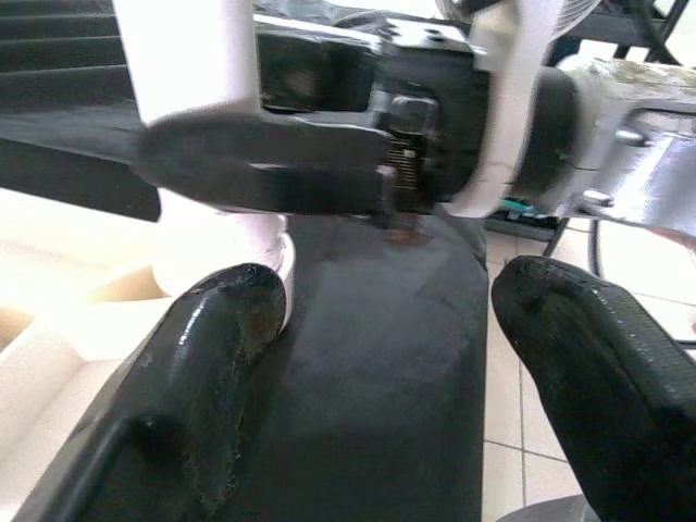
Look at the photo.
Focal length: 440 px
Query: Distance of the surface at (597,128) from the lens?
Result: Around 127 mm.
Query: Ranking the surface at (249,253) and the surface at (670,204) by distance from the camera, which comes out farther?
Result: The surface at (249,253).
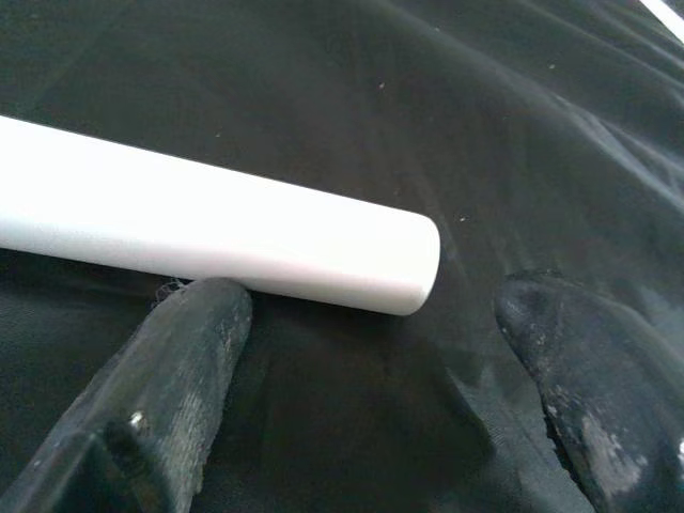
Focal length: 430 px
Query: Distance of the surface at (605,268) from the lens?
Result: Around 167 mm.
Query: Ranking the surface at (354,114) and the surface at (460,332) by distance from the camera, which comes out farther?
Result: The surface at (354,114).
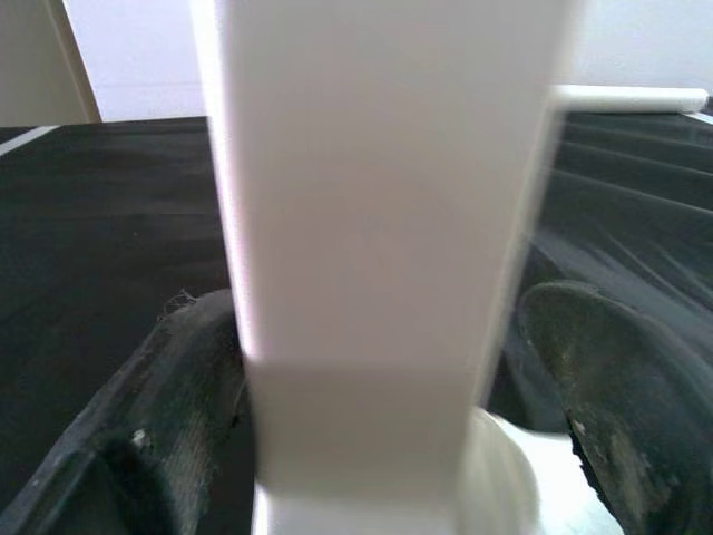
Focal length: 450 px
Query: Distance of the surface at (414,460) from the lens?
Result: Around 81 mm.
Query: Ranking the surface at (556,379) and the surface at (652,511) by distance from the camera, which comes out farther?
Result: The surface at (556,379).
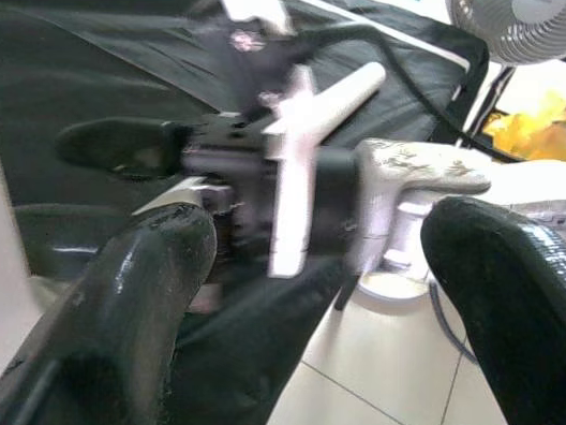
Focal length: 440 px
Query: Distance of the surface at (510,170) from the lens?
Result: Around 184 mm.
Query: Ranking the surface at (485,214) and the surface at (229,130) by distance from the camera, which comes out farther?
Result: The surface at (229,130).
